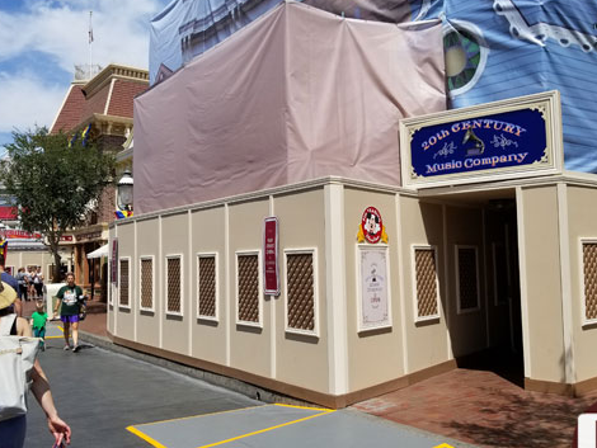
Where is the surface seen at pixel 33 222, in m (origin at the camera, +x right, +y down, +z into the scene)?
(-10.25, -0.04, 22.66)

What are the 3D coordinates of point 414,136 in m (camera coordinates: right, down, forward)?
(2.03, -1.53, 10.14)

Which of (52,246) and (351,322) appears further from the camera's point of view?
(52,246)

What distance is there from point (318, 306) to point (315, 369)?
2.91 feet

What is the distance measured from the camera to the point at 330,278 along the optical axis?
7732mm

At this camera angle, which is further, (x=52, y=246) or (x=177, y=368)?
(x=52, y=246)

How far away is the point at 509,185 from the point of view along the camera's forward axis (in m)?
8.46

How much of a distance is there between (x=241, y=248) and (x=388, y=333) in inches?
112

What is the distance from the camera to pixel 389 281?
8564 mm

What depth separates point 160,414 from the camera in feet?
26.4

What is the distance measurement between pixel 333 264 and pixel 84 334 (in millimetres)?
11149

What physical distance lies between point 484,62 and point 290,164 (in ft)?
13.9

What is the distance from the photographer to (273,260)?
8.83 m

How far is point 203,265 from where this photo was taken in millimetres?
10801

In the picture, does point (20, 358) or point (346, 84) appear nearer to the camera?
point (20, 358)

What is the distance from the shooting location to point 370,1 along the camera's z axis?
12.6 m

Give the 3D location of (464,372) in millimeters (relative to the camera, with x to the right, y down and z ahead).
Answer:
(2758, 2474, 9601)

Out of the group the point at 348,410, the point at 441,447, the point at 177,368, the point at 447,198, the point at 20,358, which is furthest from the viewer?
the point at 177,368

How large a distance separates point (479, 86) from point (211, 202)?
5379 mm

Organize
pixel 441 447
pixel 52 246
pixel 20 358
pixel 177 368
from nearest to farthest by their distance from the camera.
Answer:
pixel 20 358 < pixel 441 447 < pixel 177 368 < pixel 52 246

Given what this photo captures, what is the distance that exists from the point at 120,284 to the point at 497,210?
912cm

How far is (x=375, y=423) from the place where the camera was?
6.99m

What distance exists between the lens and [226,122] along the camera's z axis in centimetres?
1123
